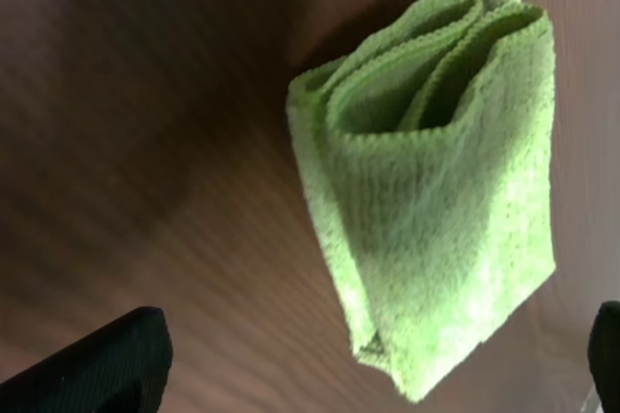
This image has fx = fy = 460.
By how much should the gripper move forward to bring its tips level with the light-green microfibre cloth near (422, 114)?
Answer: 4.8 centimetres forward.
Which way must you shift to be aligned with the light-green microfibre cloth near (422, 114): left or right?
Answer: Right, I think.
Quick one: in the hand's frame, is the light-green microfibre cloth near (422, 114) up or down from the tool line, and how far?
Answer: The gripper should go 2.9 centimetres up.
